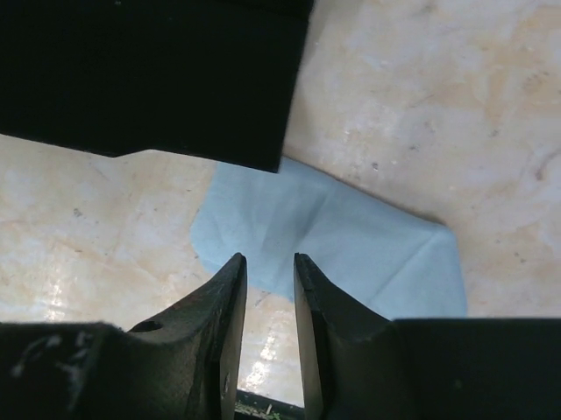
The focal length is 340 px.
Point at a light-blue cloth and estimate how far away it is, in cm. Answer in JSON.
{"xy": [394, 260], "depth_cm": 16.8}
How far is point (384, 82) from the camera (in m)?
0.135
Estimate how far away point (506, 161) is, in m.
0.147
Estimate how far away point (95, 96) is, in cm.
11.6
